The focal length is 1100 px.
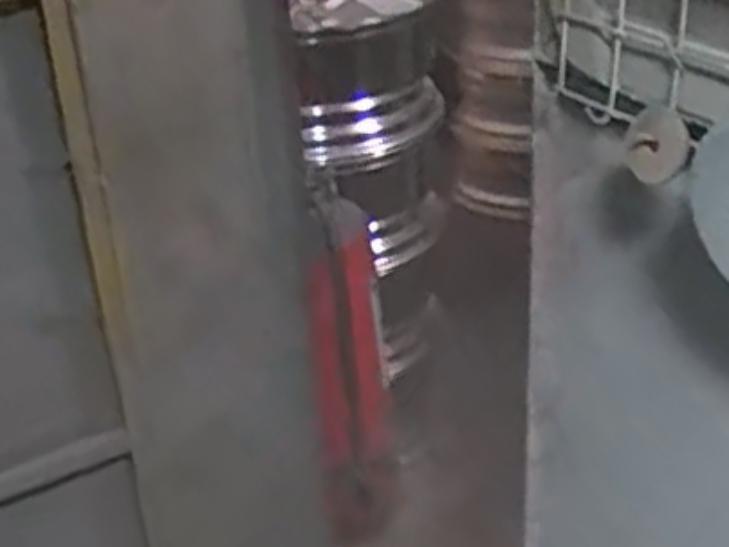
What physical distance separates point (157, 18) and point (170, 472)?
59.6 centimetres

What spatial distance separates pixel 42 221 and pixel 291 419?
19.17 inches

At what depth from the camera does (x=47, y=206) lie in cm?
119.1

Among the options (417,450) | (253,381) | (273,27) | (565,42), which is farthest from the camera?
(417,450)

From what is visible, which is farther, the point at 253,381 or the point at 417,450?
the point at 417,450

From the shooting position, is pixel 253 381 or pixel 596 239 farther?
pixel 253 381

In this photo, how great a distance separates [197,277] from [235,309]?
0.087 meters

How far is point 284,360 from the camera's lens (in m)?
1.491

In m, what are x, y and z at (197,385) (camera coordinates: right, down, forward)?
(-0.212, 0.142, 1.409)

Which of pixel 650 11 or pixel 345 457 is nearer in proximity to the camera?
pixel 650 11

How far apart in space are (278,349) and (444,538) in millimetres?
422

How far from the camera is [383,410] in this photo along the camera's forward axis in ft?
5.329

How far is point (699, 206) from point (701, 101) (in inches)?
2.62

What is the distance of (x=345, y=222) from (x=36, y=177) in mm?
445

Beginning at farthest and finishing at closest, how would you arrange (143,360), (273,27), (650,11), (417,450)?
(417,450), (143,360), (273,27), (650,11)

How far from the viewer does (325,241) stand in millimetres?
1471

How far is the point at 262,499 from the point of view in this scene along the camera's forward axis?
1.551 metres

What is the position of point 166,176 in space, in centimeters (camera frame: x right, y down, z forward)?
(-21.9, -10.8, 123.1)

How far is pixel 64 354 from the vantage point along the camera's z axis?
1322 mm

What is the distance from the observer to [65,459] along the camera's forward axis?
134.9cm

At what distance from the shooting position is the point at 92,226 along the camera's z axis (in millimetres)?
1215

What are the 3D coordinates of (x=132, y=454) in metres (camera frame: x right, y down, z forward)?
(-0.290, 0.226, 1.391)

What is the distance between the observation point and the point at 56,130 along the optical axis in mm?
1156
